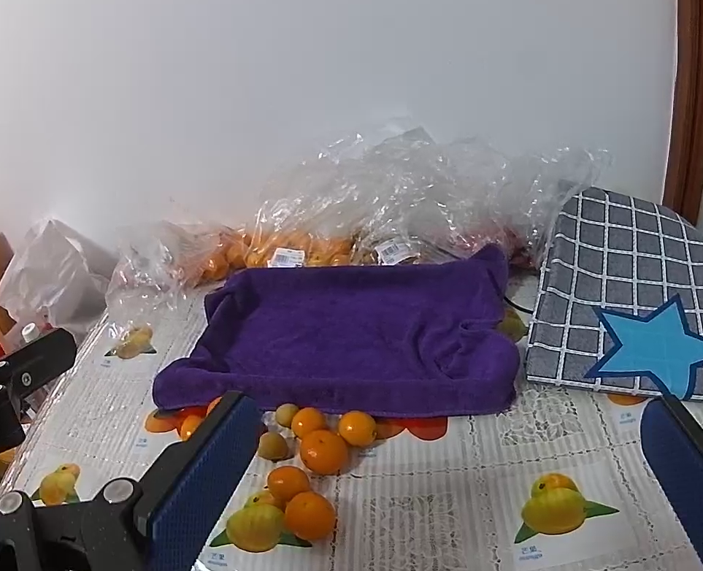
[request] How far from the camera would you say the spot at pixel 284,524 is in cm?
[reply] 33.8
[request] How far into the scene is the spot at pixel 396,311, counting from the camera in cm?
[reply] 55.2
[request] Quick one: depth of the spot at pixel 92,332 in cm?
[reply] 61.8
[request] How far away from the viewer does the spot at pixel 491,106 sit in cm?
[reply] 61.7
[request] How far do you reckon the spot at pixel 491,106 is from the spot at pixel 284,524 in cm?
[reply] 60.8
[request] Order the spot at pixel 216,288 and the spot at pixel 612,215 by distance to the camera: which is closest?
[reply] spot at pixel 612,215
